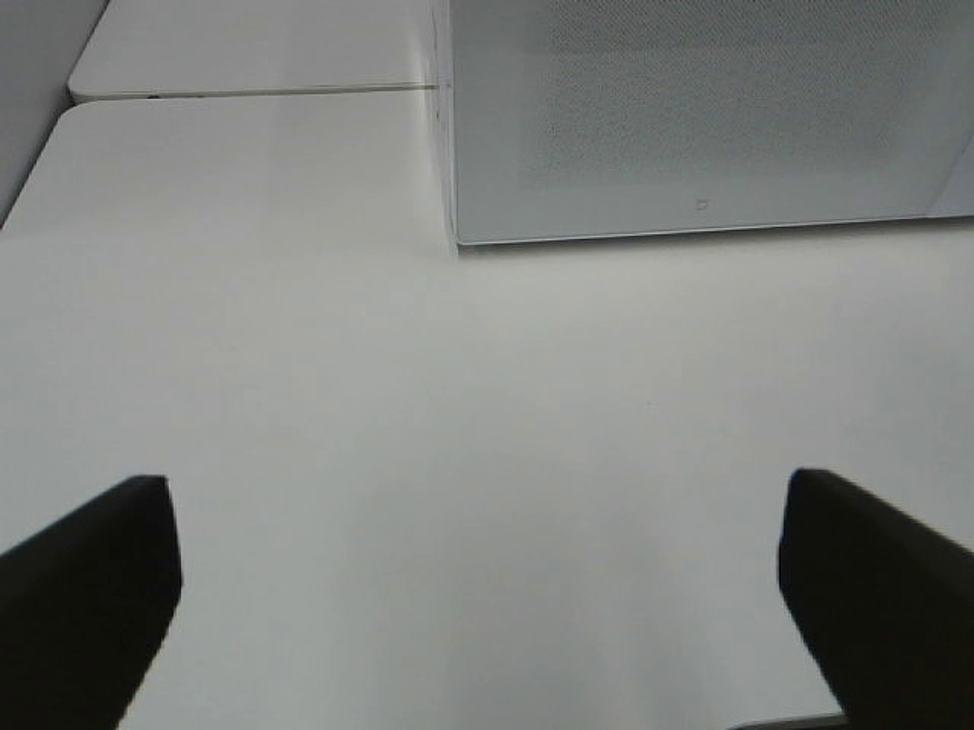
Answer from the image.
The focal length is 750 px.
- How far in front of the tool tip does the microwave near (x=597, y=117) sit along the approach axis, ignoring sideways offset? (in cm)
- 34 cm
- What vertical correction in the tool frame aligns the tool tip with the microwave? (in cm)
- up by 3 cm
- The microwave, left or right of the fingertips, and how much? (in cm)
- right by 7 cm
